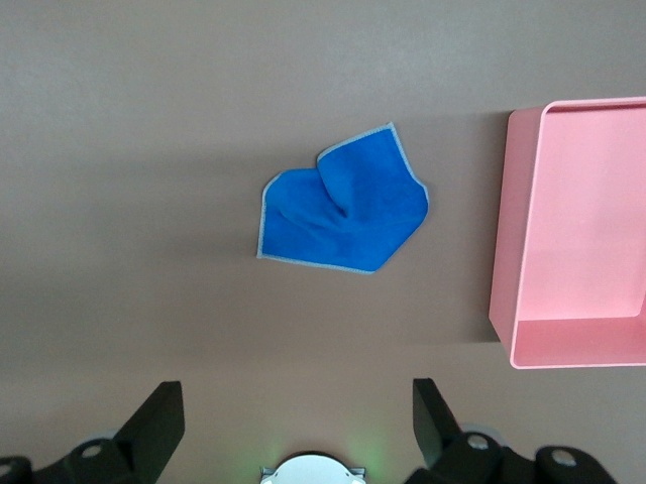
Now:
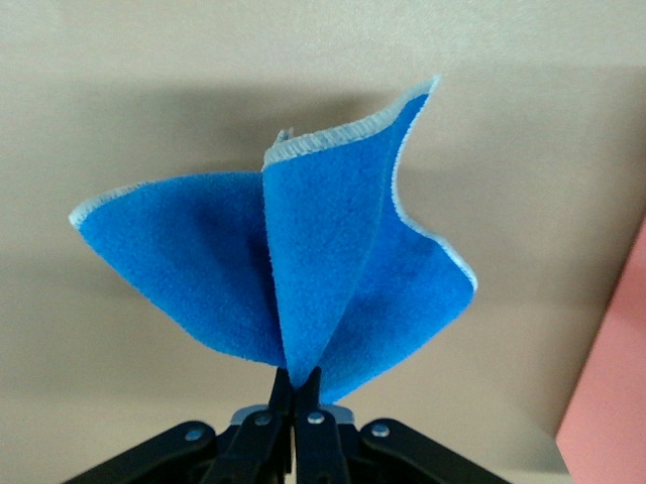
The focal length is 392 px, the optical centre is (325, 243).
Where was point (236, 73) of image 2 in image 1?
[303, 132]
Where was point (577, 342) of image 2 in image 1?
[488, 252]
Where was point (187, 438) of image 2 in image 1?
on the gripper
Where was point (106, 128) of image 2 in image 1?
[242, 163]
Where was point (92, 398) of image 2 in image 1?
[224, 317]
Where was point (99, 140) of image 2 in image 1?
[238, 169]
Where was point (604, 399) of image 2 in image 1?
[500, 276]
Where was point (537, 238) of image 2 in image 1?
[454, 196]
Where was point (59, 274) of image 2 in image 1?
[212, 241]
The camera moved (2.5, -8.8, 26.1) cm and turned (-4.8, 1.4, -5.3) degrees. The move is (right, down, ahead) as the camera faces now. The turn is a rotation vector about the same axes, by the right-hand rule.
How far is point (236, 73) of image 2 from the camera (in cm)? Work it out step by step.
In image 1: (303, 132)
Lens distortion: small
Without the rotation = (303, 132) rotated by (4.8, -1.4, 5.3) degrees = (305, 93)
Shift in x = 305 - 236 = 69 px
Pixels from centre = 305 - 325 = -20 px
Depth = (focal length * move right - pixels from centre * move ahead) / shift = (392 * 2.5 - (-20) * 26.1) / 69 = (980 - (-522)) / 69 = 1502 / 69 = 21.8 cm
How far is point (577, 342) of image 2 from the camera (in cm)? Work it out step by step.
In image 1: (488, 252)
Lens distortion: small
Without the rotation = (488, 252) rotated by (4.8, -1.4, 5.3) degrees = (477, 234)
Shift in y = 234 - 342 = -108 px
Pixels from centre = 234 - 243 = -9 px
Depth = (focal length * move down - pixels from centre * move ahead) / shift = (392 * (-8.8) - (-9) * 26.1) / (-108) = (-3449.6 - (-234.9)) / (-108) = -3214.7 / (-108) = 29.8 cm
